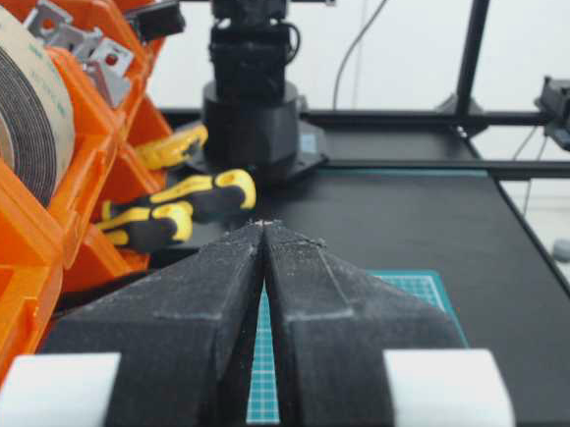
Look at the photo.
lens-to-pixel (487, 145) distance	1.50 meters
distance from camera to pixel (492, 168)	0.78 meters
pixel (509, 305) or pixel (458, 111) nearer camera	Pixel (509, 305)
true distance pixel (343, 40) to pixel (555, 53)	0.49 meters
